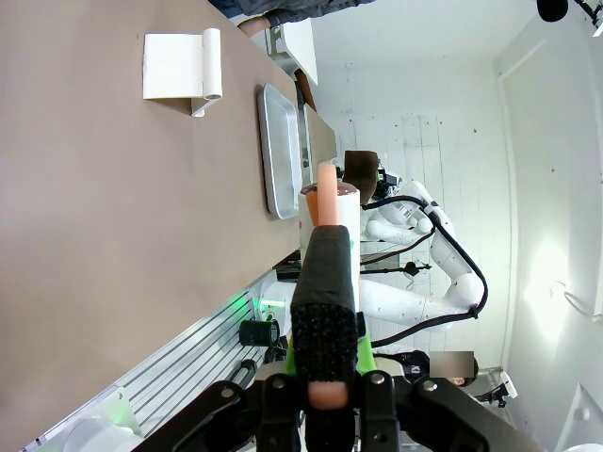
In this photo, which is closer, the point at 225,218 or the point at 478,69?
the point at 225,218

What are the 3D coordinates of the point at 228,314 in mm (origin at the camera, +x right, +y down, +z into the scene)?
(-200, 227, 905)

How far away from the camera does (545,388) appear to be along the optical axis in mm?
2413

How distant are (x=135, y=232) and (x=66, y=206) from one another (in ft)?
0.37

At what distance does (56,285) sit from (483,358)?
183.24 inches

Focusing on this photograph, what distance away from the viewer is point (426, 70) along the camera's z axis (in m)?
3.37

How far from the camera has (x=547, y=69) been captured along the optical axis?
2.07 m

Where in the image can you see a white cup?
[347, 224]

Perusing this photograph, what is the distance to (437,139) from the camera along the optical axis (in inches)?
138.42

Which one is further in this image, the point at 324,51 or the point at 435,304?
the point at 324,51

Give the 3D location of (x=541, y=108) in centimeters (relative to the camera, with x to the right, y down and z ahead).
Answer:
(211.4, -108.0, 235.7)

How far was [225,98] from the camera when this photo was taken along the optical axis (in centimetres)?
65.2

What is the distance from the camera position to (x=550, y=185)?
95.51 inches

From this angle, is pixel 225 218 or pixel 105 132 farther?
pixel 225 218

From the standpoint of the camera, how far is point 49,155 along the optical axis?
26.4 centimetres

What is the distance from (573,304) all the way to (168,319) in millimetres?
2930

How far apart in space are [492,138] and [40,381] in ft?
13.34

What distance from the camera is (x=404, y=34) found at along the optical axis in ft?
9.09
